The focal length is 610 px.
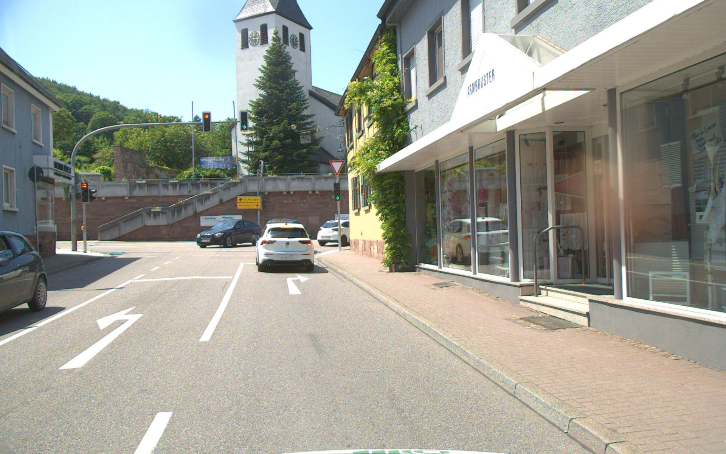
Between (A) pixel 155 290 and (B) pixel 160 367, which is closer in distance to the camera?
(B) pixel 160 367

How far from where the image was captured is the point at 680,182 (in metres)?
7.25

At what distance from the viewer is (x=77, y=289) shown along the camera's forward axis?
14895 millimetres

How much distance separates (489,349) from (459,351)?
16.9 inches

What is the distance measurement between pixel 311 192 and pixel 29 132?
101ft

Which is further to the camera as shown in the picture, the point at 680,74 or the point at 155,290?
the point at 155,290

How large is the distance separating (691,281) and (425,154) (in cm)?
643

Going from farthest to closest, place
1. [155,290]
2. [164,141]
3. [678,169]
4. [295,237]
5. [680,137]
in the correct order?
[164,141]
[295,237]
[155,290]
[680,137]
[678,169]

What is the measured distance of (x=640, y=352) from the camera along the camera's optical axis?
6.23 m

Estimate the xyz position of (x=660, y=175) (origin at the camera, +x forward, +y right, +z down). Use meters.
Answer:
(7.31, 3.49, -0.54)

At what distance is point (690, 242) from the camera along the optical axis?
7653 millimetres

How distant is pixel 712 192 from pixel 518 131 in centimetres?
409

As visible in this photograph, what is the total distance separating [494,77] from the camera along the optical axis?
839cm

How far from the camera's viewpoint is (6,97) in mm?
21901

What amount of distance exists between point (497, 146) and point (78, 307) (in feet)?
28.3

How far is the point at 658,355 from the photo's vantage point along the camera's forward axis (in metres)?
6.08

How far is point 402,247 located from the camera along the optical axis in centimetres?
1628

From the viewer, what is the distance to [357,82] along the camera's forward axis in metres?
16.5

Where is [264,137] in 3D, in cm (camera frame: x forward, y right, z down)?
(5934, -1011, -799)

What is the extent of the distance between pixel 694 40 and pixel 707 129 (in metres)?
1.33

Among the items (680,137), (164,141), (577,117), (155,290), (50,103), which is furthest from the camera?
(164,141)

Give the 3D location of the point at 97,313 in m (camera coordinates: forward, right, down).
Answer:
(10.58, -4.70, 1.48)
